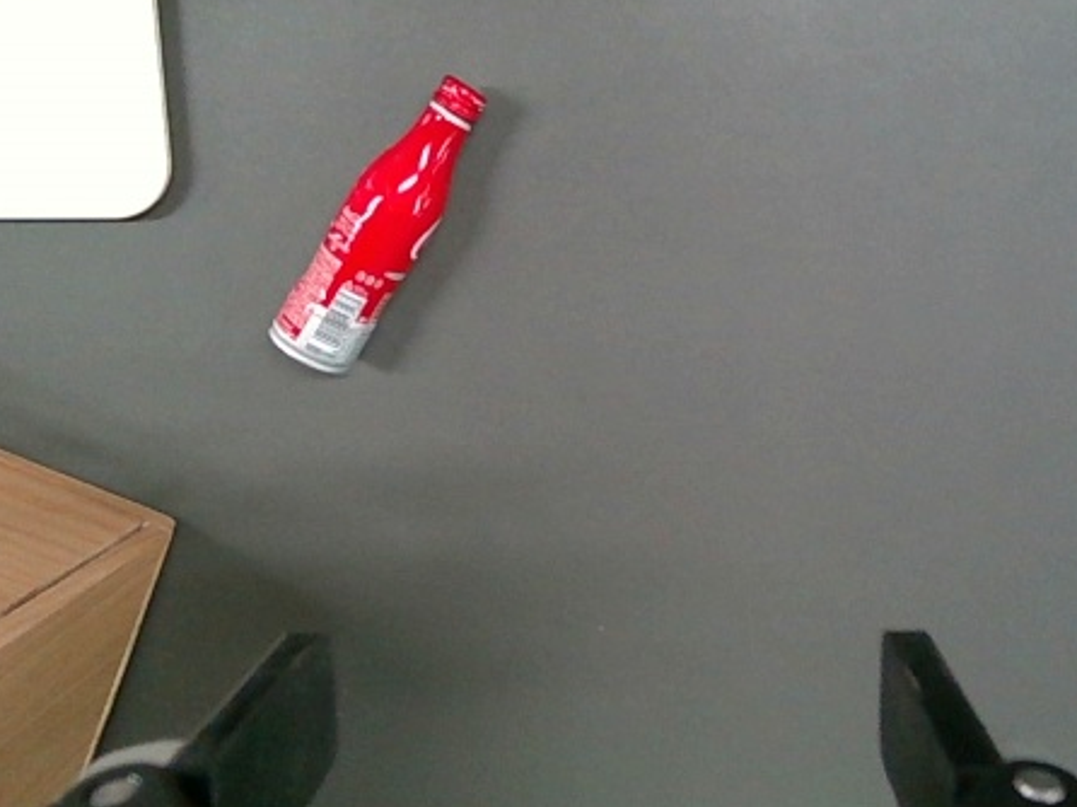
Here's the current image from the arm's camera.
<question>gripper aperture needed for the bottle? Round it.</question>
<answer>~5 centimetres.</answer>
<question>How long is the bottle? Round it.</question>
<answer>~19 centimetres.</answer>
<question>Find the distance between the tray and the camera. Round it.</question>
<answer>~56 centimetres.</answer>
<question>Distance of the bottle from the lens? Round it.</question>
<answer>~53 centimetres.</answer>
